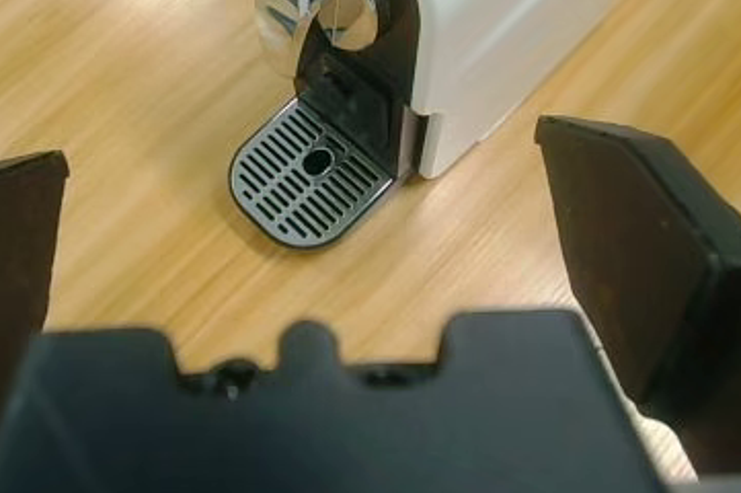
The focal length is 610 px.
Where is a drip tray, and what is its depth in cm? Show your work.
Pixel: (302, 181)
Edge pixels: (255, 136), (351, 225)
Span in the image = √((351 - 255)² + (225 - 136)²) = 131 px
Actual span ≈ 8.2 cm
Distance = focal length · actual span / span in the image = 610 · 8.2 / 131 = 38.2 cm
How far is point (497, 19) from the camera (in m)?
0.25
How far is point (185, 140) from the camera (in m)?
0.41
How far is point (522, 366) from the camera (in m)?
0.06
